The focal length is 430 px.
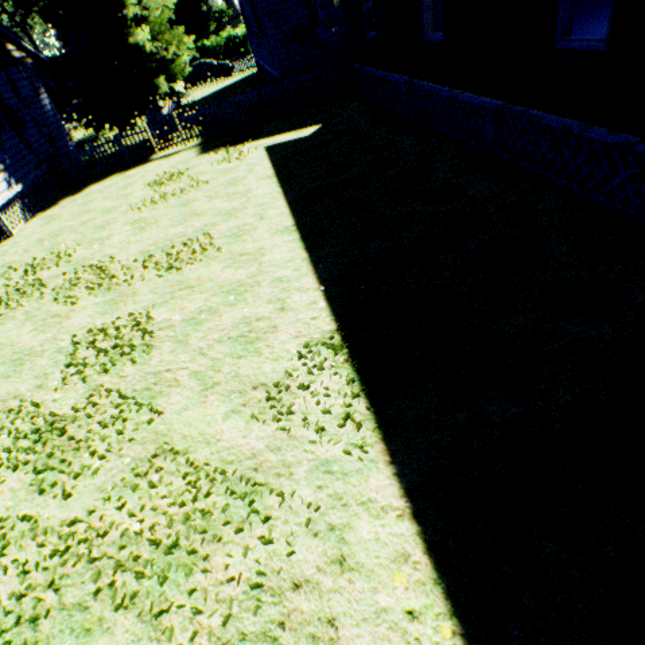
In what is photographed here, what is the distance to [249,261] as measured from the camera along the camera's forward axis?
326 inches

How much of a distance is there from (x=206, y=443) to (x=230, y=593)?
68.2 inches

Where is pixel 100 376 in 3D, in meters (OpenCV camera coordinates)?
(-3.39, 0.83, 6.34)

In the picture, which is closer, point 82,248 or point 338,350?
point 338,350

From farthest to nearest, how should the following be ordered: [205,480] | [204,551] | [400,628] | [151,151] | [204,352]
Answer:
[151,151], [204,352], [205,480], [204,551], [400,628]

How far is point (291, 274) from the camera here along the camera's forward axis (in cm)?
748

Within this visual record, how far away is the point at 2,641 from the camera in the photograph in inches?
133

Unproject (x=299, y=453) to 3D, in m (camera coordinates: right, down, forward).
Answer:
(-0.25, 1.35, 4.33)

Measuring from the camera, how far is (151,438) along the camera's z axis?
16.4 feet

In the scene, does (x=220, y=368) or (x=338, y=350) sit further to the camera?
(x=220, y=368)

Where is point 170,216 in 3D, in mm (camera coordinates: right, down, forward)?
(-4184, -2868, 11839)

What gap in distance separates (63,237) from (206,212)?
5.00 m

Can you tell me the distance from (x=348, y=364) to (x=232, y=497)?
6.86 ft

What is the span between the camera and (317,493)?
3.90 m

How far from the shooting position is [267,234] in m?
9.11

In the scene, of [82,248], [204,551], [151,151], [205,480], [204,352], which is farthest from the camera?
[151,151]

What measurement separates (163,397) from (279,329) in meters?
1.86

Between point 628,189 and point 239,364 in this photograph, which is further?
point 628,189

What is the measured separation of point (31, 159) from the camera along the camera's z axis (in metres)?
17.4

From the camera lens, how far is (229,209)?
1103 centimetres

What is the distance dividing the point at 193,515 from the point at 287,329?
290 centimetres

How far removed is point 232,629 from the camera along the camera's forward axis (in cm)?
310

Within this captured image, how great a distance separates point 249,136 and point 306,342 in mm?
14012
